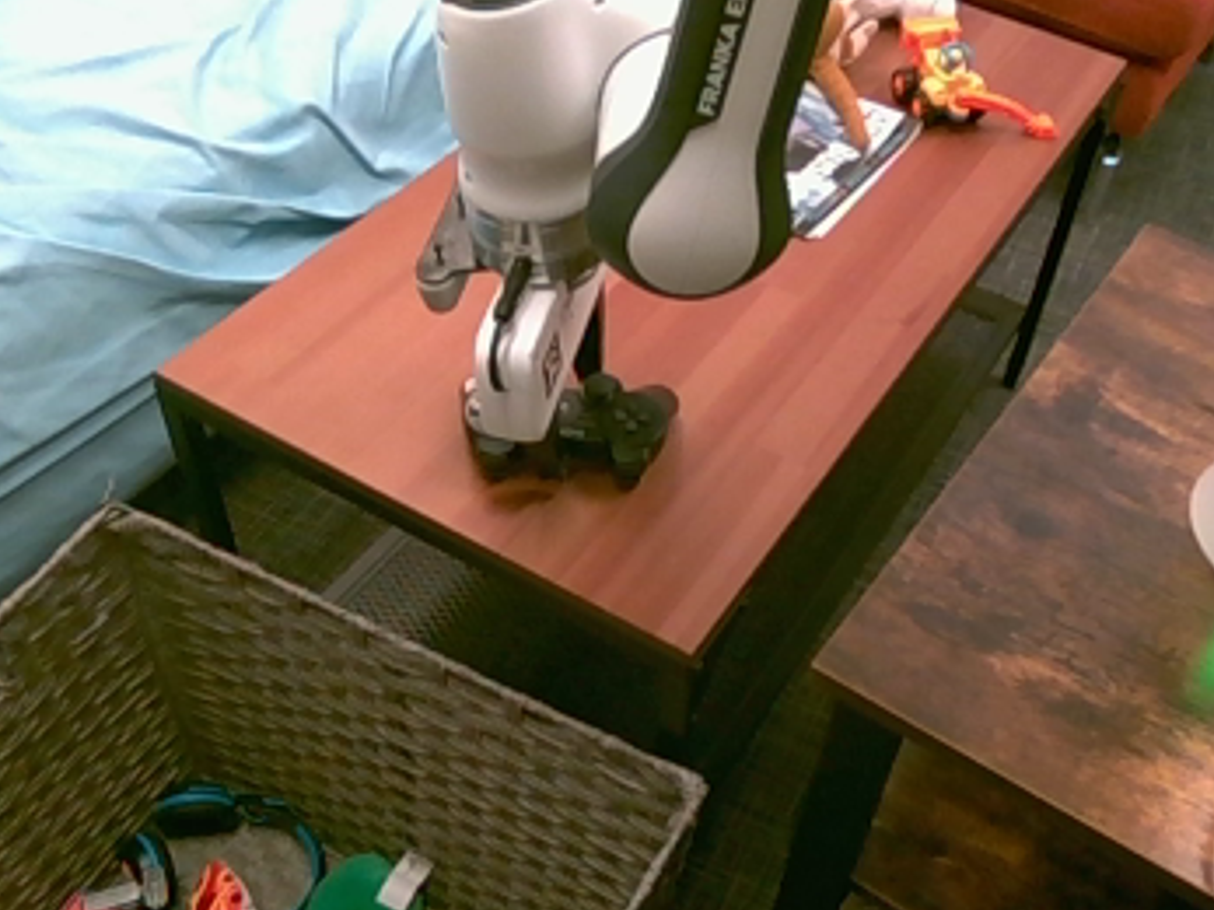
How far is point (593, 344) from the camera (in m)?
0.929
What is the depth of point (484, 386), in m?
0.770
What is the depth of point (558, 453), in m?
0.874
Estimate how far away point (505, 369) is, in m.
0.758
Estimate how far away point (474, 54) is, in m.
0.664
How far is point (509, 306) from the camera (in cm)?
74.9
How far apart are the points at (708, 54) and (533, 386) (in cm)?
24.2
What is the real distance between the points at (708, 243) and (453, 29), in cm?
16.5
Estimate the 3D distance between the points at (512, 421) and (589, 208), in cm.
12.9
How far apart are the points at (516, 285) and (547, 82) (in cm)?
12.3
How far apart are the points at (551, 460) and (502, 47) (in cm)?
29.8
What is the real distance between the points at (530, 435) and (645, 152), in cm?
21.8
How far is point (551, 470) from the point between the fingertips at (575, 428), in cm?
5.2
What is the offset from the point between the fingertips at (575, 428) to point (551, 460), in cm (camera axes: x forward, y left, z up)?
-5.5, 1.1, -2.2
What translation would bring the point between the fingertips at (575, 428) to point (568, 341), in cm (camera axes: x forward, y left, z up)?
-11.7, -0.6, 4.8
